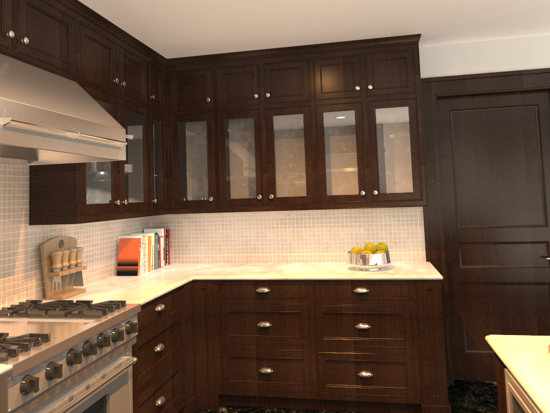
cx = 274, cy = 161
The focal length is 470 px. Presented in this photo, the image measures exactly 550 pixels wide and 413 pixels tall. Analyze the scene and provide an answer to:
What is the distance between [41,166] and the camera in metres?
2.66

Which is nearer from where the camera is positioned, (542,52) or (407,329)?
(407,329)

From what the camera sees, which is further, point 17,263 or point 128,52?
point 128,52

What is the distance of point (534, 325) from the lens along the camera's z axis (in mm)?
3558

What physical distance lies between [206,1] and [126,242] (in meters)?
1.84

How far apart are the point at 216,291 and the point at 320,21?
6.51 feet

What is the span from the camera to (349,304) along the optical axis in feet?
10.3

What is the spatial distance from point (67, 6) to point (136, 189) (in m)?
1.26

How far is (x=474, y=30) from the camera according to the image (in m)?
3.43

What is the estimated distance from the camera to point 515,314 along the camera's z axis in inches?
141

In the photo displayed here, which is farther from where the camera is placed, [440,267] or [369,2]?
[440,267]

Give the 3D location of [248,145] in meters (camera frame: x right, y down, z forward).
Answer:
(-0.21, -0.13, 3.68)

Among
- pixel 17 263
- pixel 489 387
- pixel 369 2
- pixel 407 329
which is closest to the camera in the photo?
pixel 17 263

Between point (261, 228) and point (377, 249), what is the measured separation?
1.00 m

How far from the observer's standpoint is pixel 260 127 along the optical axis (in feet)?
12.0

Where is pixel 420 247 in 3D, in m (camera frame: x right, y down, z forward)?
(1.13, 0.66, 3.66)

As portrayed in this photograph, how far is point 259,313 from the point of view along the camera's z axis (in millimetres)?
3279

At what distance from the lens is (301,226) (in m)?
3.86

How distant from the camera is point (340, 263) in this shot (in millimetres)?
3718

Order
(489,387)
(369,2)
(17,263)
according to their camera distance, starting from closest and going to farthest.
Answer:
(17,263), (369,2), (489,387)

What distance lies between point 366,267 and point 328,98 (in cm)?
127

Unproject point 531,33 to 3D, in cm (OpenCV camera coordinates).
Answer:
(191, -96, 353)

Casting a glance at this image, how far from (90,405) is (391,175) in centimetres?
236
